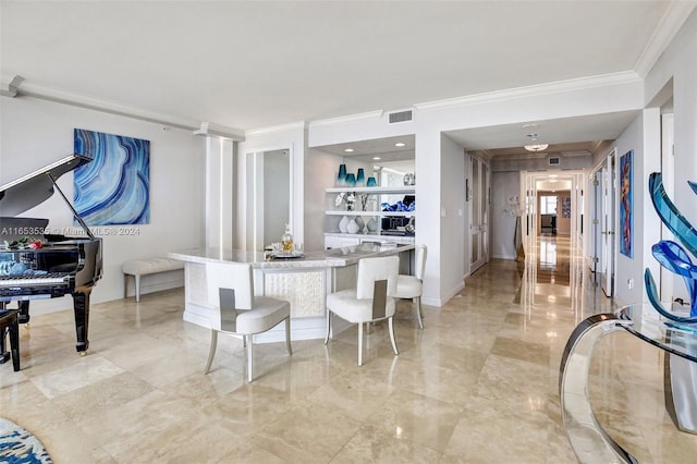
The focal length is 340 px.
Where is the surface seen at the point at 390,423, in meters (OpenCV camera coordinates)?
(0.26, 1.20, 2.11)

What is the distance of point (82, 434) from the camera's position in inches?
79.7

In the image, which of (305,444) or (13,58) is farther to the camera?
(13,58)

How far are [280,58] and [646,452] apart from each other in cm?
401

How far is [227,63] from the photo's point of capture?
3.45m

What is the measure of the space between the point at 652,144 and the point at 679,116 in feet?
4.32

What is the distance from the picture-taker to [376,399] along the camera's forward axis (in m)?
2.39

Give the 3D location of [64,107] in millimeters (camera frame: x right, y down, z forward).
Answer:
(-3828, -1683, 4555)

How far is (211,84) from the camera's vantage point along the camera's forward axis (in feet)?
13.2

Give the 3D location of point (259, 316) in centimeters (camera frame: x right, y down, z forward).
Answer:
(-71, 68, 271)

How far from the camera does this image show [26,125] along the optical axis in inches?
167

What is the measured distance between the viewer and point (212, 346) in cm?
280

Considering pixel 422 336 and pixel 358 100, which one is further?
pixel 358 100

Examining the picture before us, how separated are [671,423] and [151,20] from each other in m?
4.65

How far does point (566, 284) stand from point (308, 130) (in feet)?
17.5

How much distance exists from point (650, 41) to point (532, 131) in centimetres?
168

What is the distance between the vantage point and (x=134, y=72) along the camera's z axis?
3.71 m

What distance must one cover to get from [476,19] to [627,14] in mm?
1125

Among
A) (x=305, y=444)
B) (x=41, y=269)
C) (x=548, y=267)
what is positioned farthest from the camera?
(x=548, y=267)

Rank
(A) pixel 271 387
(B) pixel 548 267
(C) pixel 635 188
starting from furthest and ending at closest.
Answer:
(B) pixel 548 267 > (C) pixel 635 188 > (A) pixel 271 387

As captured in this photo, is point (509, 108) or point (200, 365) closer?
point (200, 365)

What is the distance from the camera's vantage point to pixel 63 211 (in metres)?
4.58

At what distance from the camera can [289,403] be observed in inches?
91.8
